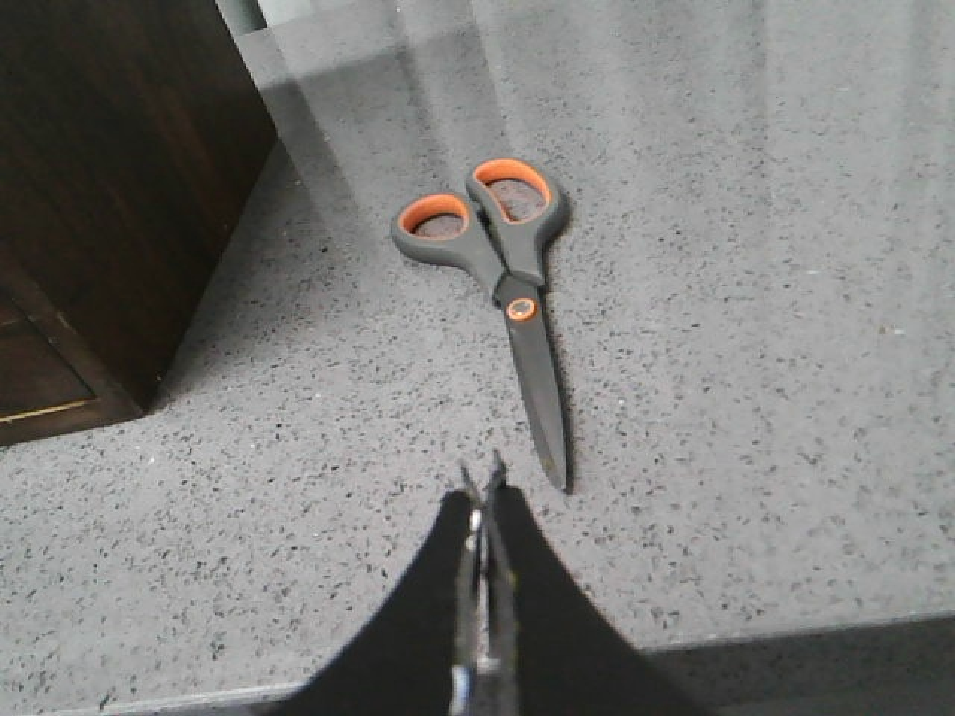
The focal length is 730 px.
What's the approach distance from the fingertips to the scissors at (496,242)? 21.7 centimetres
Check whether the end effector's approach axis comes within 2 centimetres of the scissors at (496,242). yes
